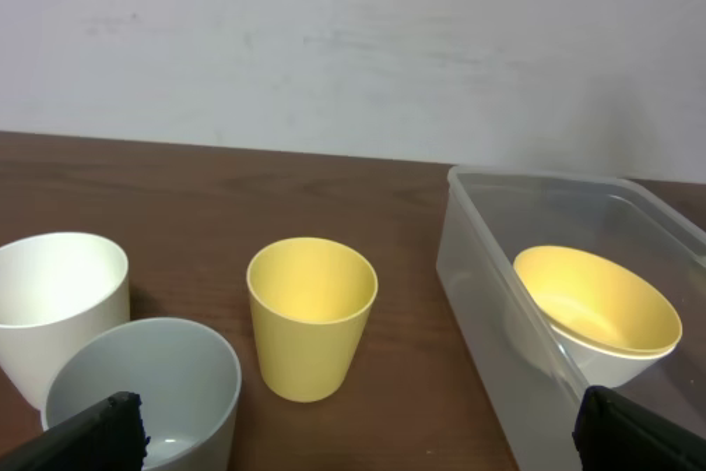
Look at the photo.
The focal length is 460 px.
Would the gripper, opening to 5 cm, be too small for the yellow cup at pixel (309, 274)? Return JSON.
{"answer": true}
Given that the yellow cup at pixel (309, 274) won't move, must the white cup at pixel (42, 291) go left or right to reach it? Return JSON.
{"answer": "right"}
